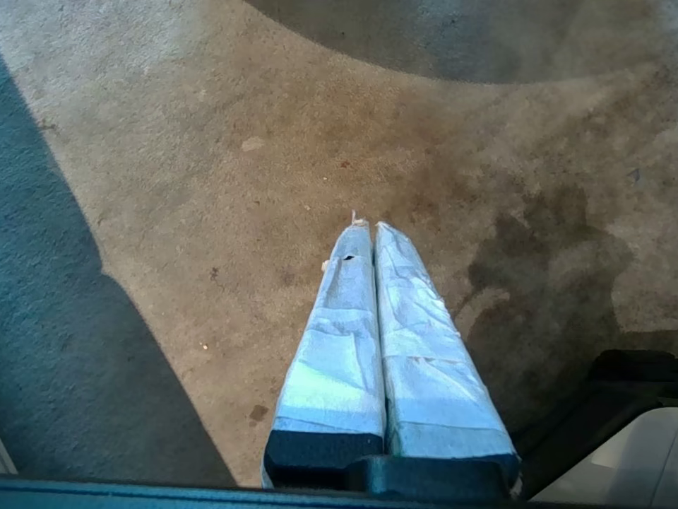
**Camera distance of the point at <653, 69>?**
23.6in.

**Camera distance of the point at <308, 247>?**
23.5in.

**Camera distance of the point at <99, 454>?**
23.6in.

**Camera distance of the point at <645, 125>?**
23.5in.

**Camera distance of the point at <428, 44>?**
23.7in.

